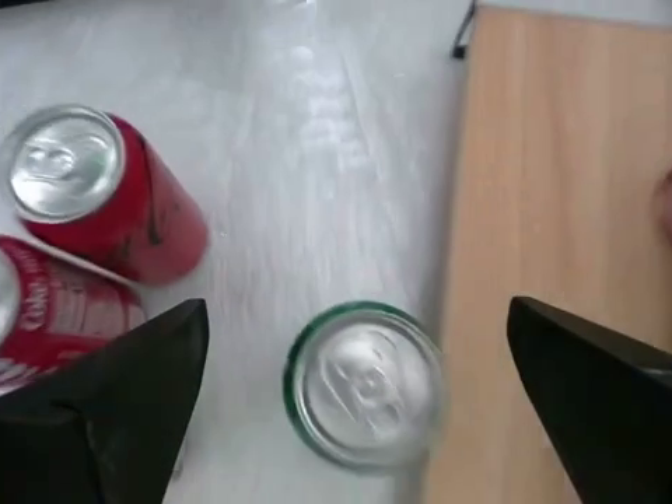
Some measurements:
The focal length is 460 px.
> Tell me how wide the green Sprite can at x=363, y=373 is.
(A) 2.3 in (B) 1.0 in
A
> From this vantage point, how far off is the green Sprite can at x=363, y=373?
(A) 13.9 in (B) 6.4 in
B
